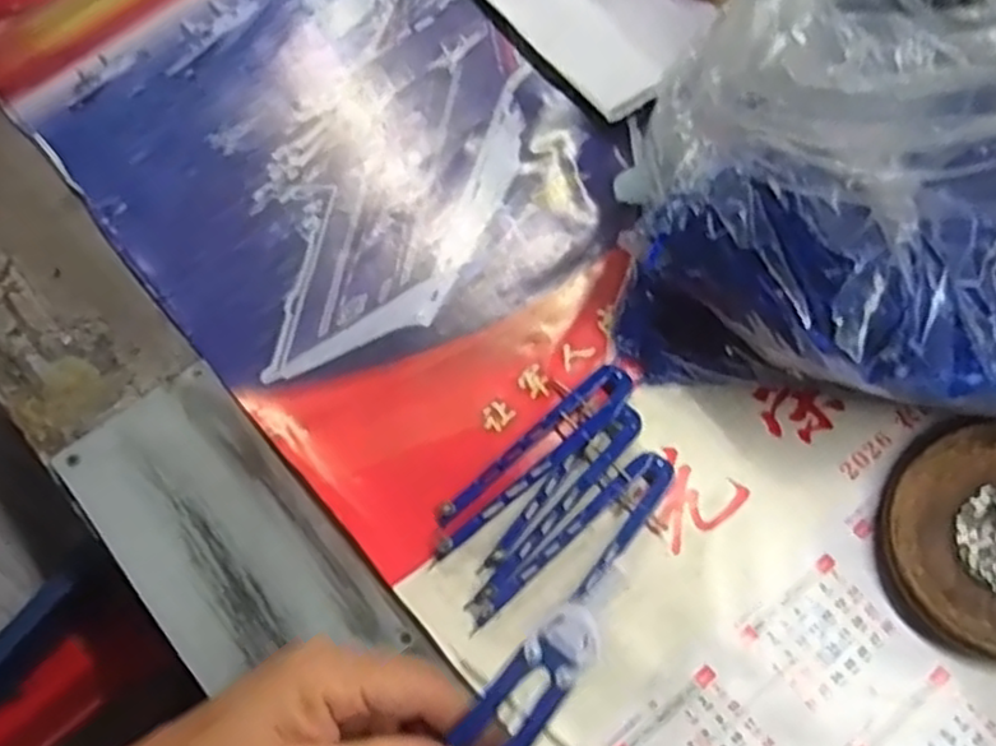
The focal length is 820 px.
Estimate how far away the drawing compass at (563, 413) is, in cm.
41.7
